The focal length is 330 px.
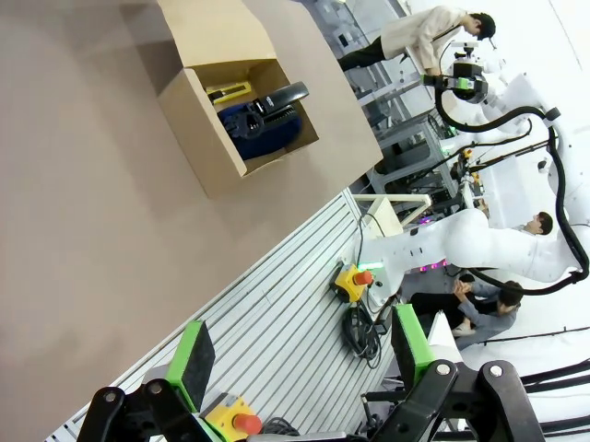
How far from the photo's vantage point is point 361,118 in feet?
3.33

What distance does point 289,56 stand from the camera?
2.584ft

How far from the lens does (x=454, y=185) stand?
2.33 metres

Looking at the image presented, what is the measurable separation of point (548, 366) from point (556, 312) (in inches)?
19.09

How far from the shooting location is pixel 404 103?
12.254 ft

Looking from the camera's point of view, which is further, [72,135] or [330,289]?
[330,289]

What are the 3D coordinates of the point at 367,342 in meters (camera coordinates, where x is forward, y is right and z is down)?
(0.915, 0.205, 0.335)

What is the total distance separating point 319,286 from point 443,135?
215.3 cm

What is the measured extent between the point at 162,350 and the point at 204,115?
385mm

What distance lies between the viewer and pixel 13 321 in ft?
0.84

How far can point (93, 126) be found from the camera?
382mm

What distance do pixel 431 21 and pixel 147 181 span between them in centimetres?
225.3

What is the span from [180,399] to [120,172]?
38.7cm

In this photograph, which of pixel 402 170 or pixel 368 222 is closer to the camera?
pixel 368 222

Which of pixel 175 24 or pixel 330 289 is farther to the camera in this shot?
pixel 330 289

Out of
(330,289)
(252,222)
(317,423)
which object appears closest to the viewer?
(252,222)

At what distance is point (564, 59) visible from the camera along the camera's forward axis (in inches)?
98.55

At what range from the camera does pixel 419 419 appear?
73mm

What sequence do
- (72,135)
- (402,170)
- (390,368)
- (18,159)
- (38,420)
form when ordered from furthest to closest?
(402,170)
(390,368)
(72,135)
(18,159)
(38,420)

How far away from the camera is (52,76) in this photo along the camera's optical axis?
13.30 inches

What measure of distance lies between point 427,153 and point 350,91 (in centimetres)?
175.4

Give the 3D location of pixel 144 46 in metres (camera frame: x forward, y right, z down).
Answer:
(0.466, -0.255, -0.302)

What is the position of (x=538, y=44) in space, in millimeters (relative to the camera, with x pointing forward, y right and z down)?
(2616, 2692, -2019)
